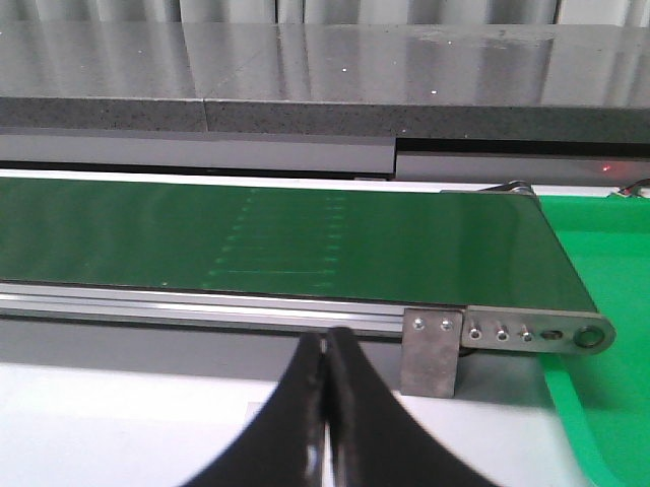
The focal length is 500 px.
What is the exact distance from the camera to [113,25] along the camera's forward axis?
112.8 cm

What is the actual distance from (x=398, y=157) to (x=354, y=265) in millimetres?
301

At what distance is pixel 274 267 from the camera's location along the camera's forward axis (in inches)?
12.78

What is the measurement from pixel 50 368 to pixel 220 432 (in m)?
0.139

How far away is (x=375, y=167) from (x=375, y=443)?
554mm

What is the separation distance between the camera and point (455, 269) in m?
0.317

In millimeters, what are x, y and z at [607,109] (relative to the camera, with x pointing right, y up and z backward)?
(294, 131, -529)

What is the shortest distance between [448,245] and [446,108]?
0.255 metres

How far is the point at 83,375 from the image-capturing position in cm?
34.0

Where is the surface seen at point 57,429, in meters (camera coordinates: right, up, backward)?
(-0.164, -0.119, -0.302)

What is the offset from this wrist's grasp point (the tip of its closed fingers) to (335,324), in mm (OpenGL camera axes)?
(3, -24, -184)

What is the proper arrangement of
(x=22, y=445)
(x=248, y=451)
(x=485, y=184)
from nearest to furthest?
(x=248, y=451), (x=22, y=445), (x=485, y=184)

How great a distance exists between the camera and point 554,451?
0.922 ft

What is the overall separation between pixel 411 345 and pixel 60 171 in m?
0.546

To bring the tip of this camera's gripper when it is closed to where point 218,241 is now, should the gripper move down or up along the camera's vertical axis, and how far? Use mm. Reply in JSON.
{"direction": "up", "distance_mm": 25}

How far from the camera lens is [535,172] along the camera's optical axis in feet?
1.912

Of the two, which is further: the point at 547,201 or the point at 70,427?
the point at 547,201

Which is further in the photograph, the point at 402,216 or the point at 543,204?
the point at 543,204

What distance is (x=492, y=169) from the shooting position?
58.8 centimetres

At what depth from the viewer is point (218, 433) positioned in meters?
0.298

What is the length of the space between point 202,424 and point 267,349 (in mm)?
72

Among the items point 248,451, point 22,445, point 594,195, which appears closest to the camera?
point 248,451

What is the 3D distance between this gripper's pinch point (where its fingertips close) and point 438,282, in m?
0.200

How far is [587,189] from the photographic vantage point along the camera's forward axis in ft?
1.868

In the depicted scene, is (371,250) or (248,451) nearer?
(248,451)

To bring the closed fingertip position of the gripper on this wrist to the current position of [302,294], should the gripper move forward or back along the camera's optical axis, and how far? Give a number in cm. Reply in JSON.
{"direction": "forward", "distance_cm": 18.1}

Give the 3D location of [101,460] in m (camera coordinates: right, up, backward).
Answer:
(-0.129, -0.129, -0.284)
